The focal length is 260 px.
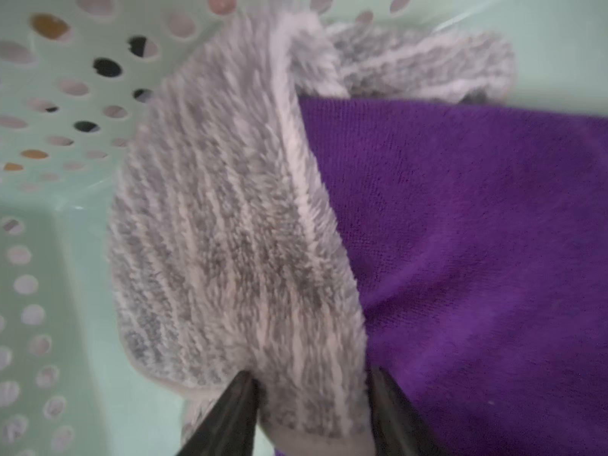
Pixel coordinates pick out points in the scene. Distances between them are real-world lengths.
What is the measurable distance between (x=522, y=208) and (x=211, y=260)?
0.384 ft

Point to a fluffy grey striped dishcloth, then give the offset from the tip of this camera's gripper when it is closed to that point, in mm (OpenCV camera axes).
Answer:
(222,236), offset (-34, -50, 0)

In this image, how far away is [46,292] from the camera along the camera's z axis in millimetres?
144

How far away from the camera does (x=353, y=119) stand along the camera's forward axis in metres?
0.08

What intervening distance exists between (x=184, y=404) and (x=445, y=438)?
12.5cm

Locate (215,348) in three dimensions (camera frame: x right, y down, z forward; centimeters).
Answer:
(-3.5, 4.5, 10.1)

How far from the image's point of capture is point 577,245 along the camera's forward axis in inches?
3.47

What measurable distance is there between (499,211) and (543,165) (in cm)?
2.2

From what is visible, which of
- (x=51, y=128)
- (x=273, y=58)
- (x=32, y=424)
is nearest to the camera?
(x=273, y=58)

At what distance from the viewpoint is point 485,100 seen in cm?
9.6

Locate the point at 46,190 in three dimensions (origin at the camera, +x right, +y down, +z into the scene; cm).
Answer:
(-12.5, -1.7, 13.0)

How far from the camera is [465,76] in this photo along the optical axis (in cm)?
9.4

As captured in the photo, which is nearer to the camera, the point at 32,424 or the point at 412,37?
the point at 412,37

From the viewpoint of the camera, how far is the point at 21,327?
131 millimetres

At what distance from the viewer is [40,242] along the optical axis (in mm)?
148

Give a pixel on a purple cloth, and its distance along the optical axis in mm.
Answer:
(507,257), 93 mm

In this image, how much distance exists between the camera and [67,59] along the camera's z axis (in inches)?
3.10

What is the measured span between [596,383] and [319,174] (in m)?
0.13

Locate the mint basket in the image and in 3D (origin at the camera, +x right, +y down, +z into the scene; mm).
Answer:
[13, 118], at (-97, -34, 91)

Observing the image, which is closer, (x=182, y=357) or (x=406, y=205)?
(x=406, y=205)
